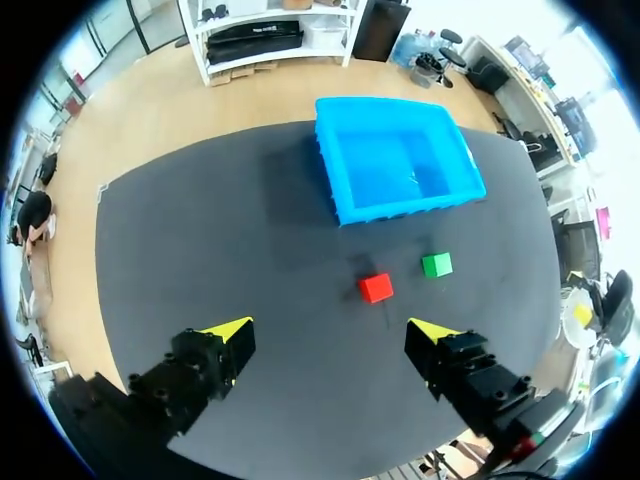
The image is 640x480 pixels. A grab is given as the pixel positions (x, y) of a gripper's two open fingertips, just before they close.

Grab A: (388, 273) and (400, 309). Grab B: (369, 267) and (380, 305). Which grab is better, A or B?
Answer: B

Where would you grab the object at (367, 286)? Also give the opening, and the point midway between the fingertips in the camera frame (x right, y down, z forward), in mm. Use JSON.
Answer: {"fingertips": [[354, 294], [390, 280]], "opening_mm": 53, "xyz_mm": [56, 54, 261]}

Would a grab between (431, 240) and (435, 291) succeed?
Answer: Yes

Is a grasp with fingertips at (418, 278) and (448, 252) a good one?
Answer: Yes

